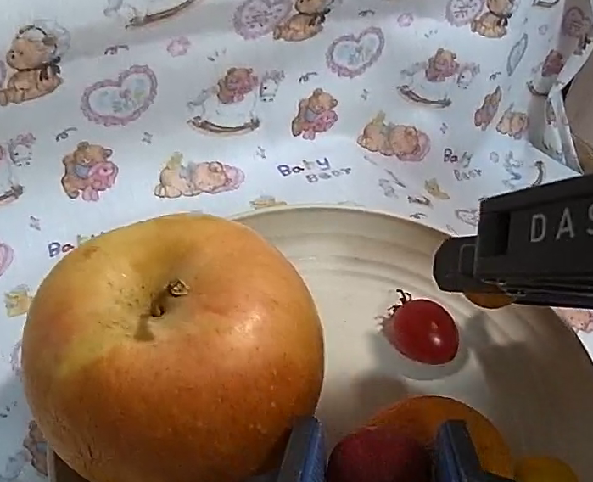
Say whether the spot at 89,476 sits closer to the lens than the spot at 176,95 does. Write 1 for yes and 0 for no. 1
Depth to the spot at 287,476, please. Reply in plain English. 9.2 centimetres from the camera.
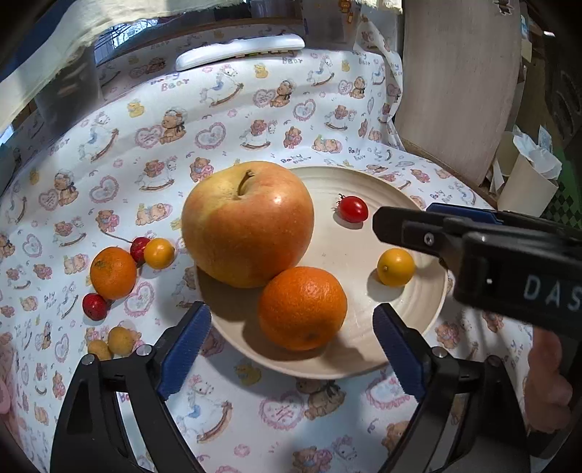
Say whether the spot at 196,147 sits closer to the lens than the spot at 392,231 does. Write 1 for yes and 0 for no. 0
Depth to the spot at 316,382, please. Reply in plain English. 12.2 centimetres from the camera.
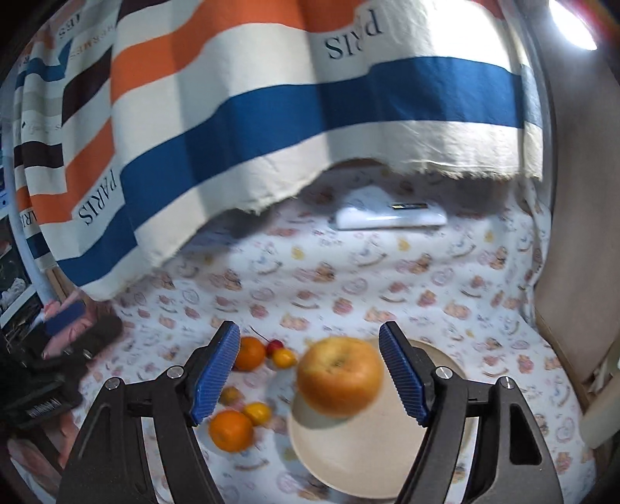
Say whether the spot at 384,404 sits closer to the lens than the spot at 429,211 does. Write 1 for yes and 0 for no. 1
Depth to the spot at 321,143, please. Reply in plain English. 26.1 centimetres from the camera.
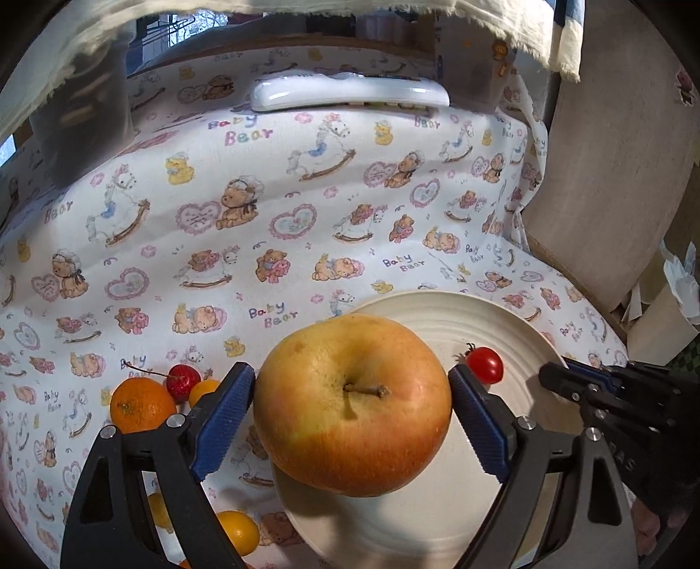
Say whether the spot at 492,441 sits closer to the lens than the spot at 425,322 does. Write 1 for yes and 0 for no. 1
Depth to the spot at 286,221, please. Reply in plain English. 18.7 centimetres from the camera.
